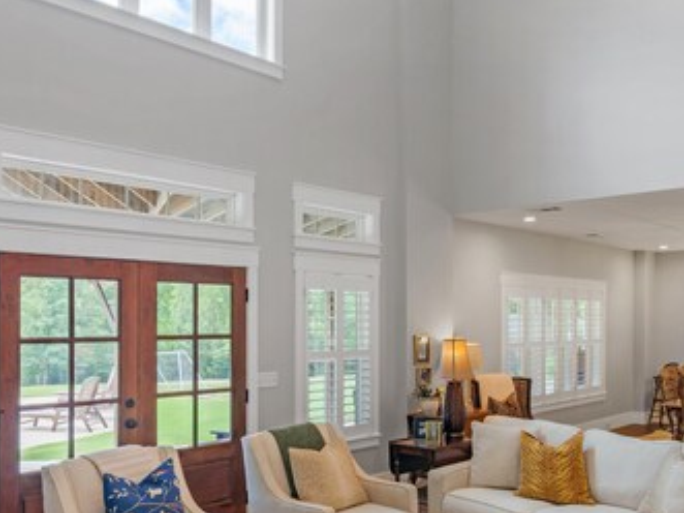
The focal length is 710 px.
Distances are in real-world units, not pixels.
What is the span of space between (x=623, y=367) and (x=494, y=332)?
3.60 meters

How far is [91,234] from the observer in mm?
4342

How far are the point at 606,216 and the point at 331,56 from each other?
3.24 metres

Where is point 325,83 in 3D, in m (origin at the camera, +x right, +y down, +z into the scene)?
(-0.15, -1.42, 6.09)

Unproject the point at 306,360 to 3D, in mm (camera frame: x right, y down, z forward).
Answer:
(-292, 854, 5708)

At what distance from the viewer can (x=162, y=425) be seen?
470cm

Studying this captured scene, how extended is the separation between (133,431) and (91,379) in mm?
462

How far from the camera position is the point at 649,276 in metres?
11.1

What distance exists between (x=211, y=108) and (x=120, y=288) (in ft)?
4.94

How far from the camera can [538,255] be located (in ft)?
28.9

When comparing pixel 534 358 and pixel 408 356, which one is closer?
pixel 408 356

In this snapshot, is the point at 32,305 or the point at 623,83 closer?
the point at 32,305

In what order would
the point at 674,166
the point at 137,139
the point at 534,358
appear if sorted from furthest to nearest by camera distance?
the point at 534,358 → the point at 674,166 → the point at 137,139

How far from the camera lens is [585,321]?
31.9 feet

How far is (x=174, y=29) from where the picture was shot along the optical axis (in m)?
4.95

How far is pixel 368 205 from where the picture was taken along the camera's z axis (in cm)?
640

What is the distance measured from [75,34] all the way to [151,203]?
113cm

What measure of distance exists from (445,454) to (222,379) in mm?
1810

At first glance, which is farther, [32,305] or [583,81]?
[583,81]

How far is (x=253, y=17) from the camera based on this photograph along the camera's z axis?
18.7 ft

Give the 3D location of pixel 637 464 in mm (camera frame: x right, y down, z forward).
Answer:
(1720, 1224, 4199)

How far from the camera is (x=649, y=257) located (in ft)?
36.6

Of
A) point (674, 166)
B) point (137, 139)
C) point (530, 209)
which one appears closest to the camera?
point (137, 139)
